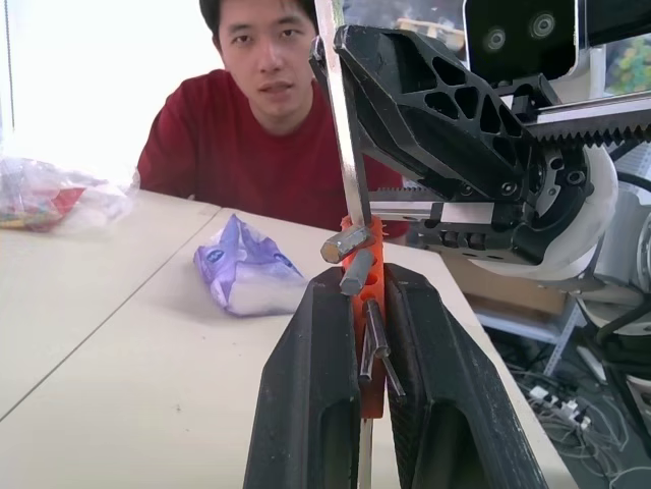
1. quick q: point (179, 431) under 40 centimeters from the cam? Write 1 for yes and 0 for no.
1
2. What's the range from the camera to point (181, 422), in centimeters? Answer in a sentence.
Point (181, 422) is at a depth of 26.4 centimeters.
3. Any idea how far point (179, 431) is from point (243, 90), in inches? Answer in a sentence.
Going straight from point (179, 431) to point (243, 90) covers 21.2 inches.
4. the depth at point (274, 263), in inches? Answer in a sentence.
Point (274, 263) lies at roughly 16.2 inches from the camera.
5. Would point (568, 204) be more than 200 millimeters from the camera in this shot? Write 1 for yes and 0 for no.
0
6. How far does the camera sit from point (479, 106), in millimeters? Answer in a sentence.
The camera sees point (479, 106) at a depth of 100 millimeters.
